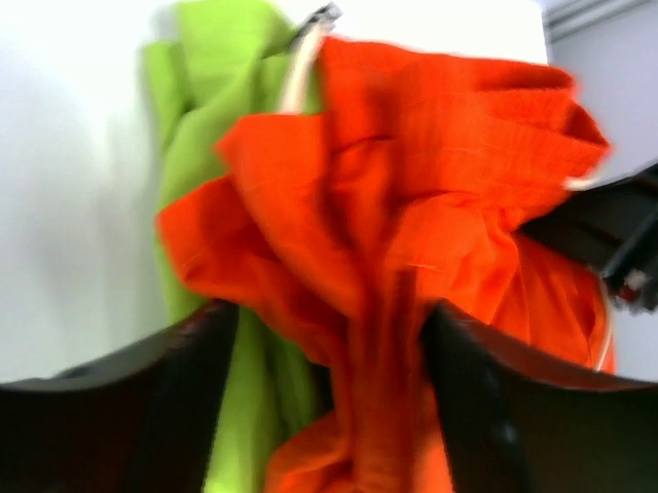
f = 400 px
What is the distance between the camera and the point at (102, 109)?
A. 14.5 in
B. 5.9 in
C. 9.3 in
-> B
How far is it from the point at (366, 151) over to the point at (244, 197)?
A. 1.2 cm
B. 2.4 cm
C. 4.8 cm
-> C
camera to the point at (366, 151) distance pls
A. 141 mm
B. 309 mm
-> A
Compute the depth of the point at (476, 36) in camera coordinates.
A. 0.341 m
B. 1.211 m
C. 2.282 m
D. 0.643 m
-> A
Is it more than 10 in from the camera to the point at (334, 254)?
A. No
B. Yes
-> A
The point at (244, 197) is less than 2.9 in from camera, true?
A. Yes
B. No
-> B
